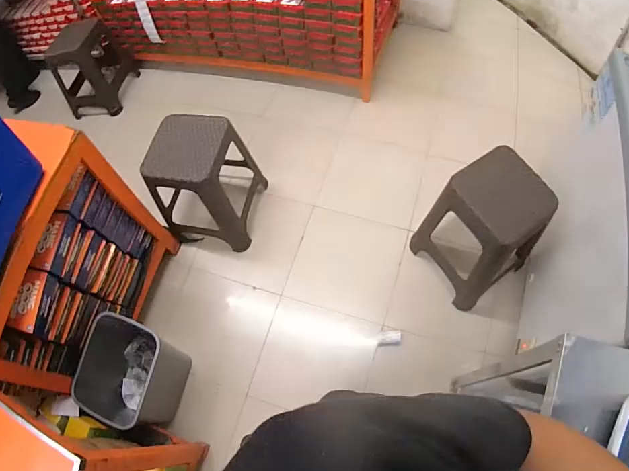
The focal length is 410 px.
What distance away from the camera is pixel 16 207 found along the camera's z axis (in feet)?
2.671

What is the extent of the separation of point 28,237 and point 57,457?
56.1cm

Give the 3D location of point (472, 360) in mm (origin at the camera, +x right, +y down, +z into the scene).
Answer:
(580, 460, 1388)

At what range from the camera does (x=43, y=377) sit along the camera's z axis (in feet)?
3.370

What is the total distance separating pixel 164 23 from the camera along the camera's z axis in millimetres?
1782

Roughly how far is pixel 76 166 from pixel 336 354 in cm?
110.3

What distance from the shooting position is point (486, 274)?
122.3 centimetres

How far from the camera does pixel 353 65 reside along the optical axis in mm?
1747

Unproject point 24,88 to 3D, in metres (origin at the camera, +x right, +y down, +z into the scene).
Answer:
(-2.118, -1.089, 2.311)

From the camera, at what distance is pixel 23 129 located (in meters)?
0.786

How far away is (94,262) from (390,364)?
109.5 centimetres

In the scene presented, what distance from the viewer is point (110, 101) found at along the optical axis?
206.2 centimetres

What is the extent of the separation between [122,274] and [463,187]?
47.40 inches

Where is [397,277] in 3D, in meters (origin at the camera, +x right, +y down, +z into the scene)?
(0.326, 0.166, 1.593)

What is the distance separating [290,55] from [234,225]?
862mm

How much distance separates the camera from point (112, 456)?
712 mm

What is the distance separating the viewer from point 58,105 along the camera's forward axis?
2151 millimetres
